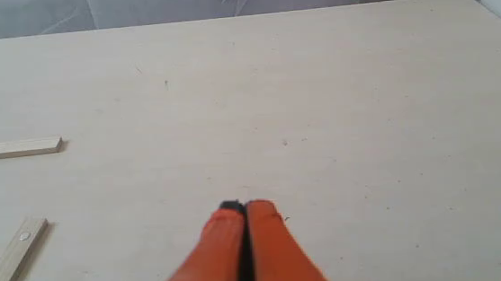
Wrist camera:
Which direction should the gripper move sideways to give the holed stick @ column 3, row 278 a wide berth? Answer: Right.
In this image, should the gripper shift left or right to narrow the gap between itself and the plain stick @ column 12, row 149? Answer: Left.
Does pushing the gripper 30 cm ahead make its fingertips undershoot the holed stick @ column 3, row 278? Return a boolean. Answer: False
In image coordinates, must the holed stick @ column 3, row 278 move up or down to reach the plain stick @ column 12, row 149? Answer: Up.
